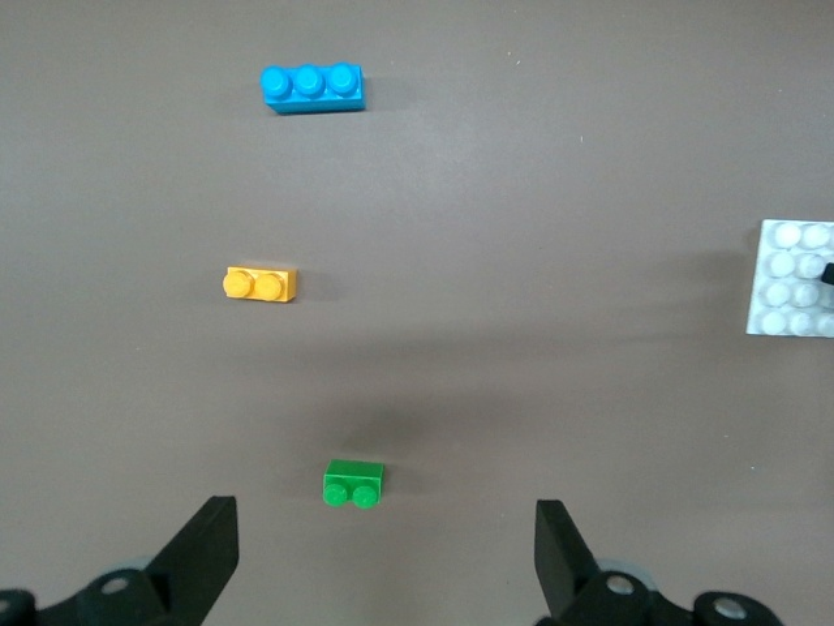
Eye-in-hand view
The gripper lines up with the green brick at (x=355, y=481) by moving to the left.
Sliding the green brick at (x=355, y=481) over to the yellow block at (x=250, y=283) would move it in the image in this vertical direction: up.
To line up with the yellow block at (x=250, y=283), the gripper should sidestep left.
